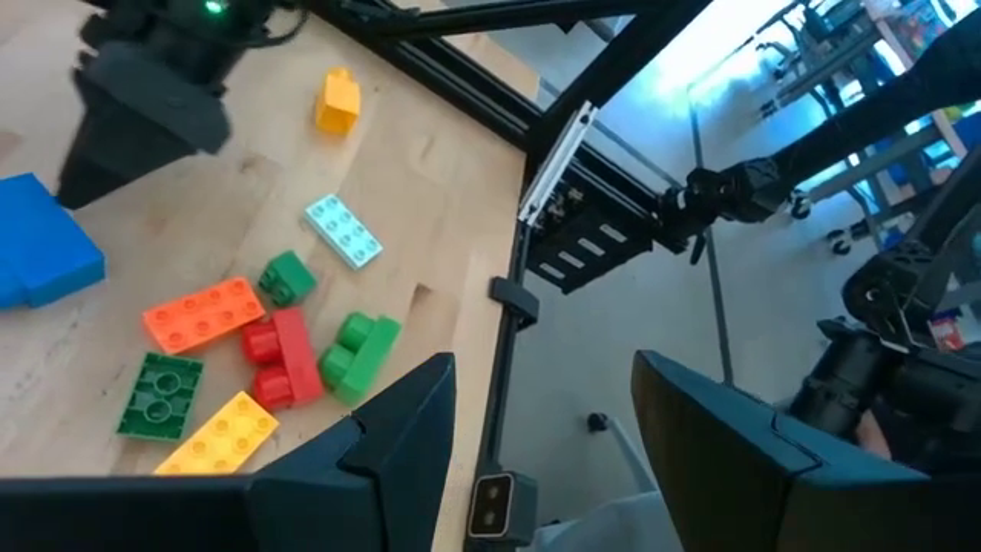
- To tow the blue brick at (52, 261) farther from the yellow brick at (223, 443), which way should the robot drag it, right or left?
- Left
- Along the camera's left-right direction, which way would the blue brick at (52, 261) have to move to get farther from the yellow brick at (223, 443): right or left?
- Left
- If a level laser beam moves downward across the image from its top, which of the orange brick at (195, 319) or the yellow brick at (223, 443) does it cross first?
- The orange brick
